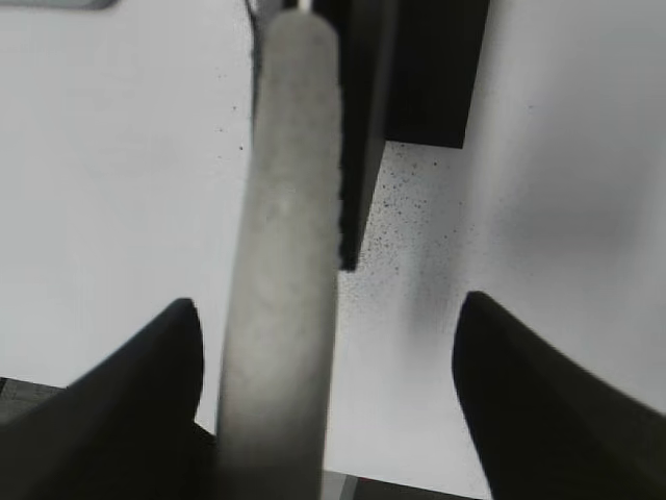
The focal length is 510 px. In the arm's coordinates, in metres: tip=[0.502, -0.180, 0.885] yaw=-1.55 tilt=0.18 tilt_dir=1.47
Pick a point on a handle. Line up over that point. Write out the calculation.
Handle: at (283, 282)
Spot straight below the gripper: (330, 337)
Offset right in the picture: about 0.000 m
Offset up in the picture: about 0.036 m
Picture right, in the arm's axes = (cos(yaw), sin(yaw)) = (cos(-1.55), sin(-1.55)) = (0.021, -1.000)
Picture up, in the arm's axes = (-sin(yaw), cos(yaw)) = (1.000, 0.021)
Move = offset right * picture right + offset up * picture up = 0.000 * (0.021, -1.000) + 0.036 * (1.000, 0.021) = (0.036, 0.001) m
New position = tip + move = (0.502, -0.180) + (0.036, 0.001) = (0.538, -0.179) m
Distance to move = sqrt(0.036^2 + 0.001^2) = 0.036 m
Already lined up (within 0.02 m)? 0.036 >= 0.02, so no
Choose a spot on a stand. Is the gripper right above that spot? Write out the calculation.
Stand: at (429, 83)
Spot straight below the gripper: (330, 337)
Offset right in the picture: about 0.022 m
Offset up in the picture: about 0.047 m
Picture right, in the arm's axes = (cos(yaw), sin(yaw)) = (cos(-1.55), sin(-1.55)) = (0.021, -1.000)
Picture up, in the arm's axes = (-sin(yaw), cos(yaw)) = (1.000, 0.021)
Move = offset right * picture right + offset up * picture up = 0.022 * (0.021, -1.000) + 0.047 * (1.000, 0.021) = (0.047, -0.021) m
New position = tip + move = (0.502, -0.180) + (0.047, -0.021) = (0.549, -0.201) m
Distance to move = sqrt(0.047^2 + (-0.021)^2) = 0.051 m
Lined up (within 0.02 m)? 0.051 >= 0.02, so no
